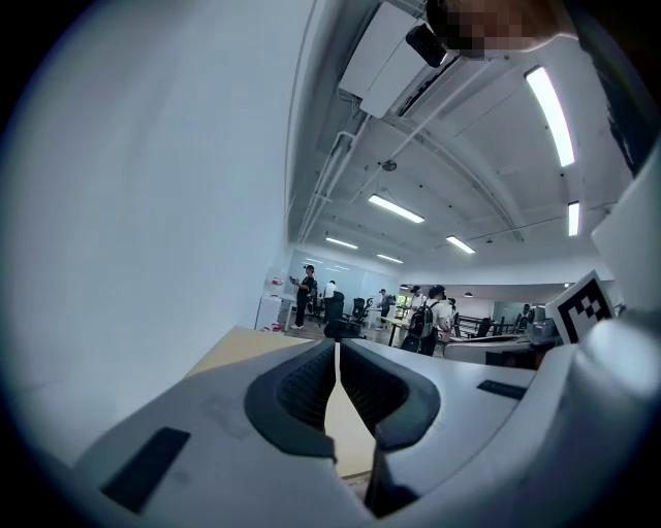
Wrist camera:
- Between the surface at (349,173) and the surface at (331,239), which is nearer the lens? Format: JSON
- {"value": "surface at (349,173)"}
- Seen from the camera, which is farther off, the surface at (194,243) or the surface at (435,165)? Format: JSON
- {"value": "surface at (435,165)"}
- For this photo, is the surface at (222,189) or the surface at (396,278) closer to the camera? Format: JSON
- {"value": "surface at (222,189)"}
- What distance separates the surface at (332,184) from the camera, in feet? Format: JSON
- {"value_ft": 7.1}
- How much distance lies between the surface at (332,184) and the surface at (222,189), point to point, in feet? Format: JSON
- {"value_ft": 6.6}
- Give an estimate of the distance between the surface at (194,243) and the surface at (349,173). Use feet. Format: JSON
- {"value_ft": 10.4}
